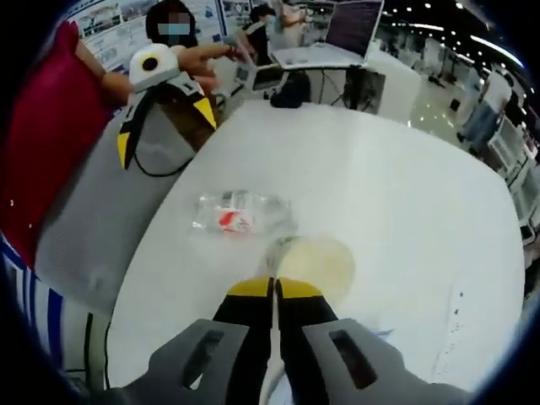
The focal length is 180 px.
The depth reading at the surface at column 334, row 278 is 5.1 inches.
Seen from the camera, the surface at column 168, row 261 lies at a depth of 9.6 inches.
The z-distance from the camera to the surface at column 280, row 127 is 16.3 inches.
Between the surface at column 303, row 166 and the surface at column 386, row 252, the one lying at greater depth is the surface at column 303, row 166.
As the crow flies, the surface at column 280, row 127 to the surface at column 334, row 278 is 14.6 inches.
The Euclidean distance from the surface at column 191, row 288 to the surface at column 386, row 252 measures 11.6 inches.
